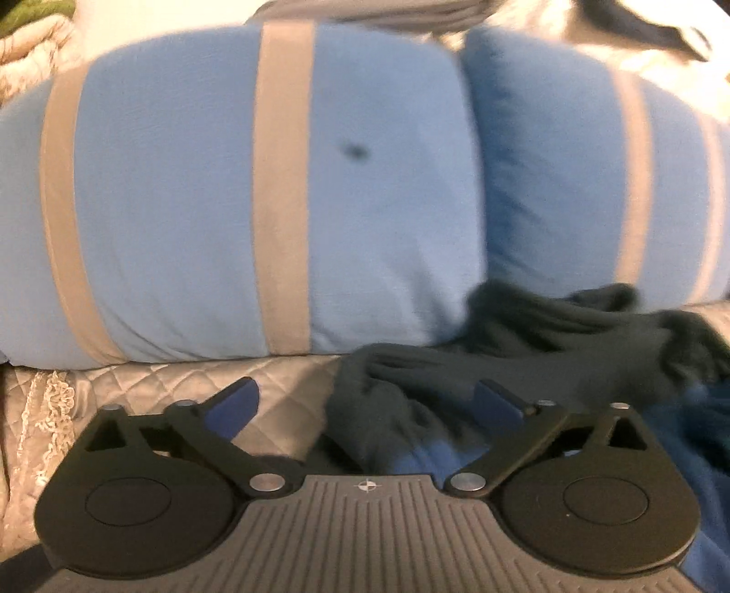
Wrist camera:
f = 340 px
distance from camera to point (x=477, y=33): 253 mm
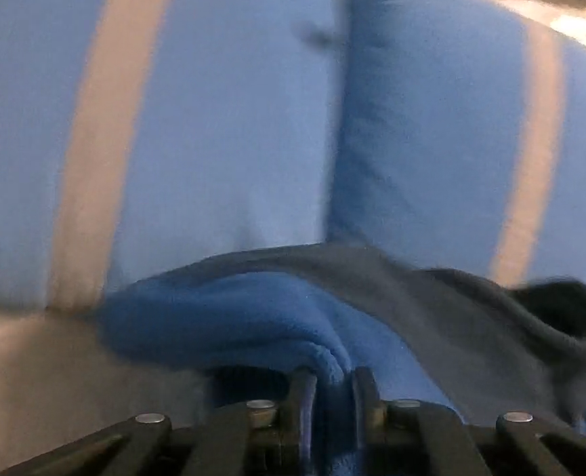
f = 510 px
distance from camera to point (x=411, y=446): 90 mm
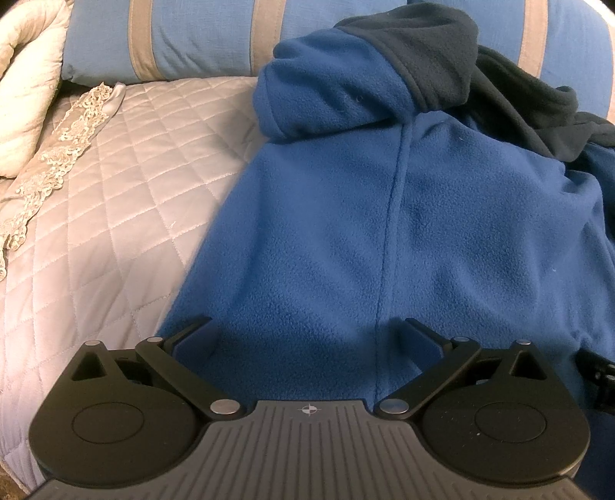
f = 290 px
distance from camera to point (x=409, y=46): 150 mm
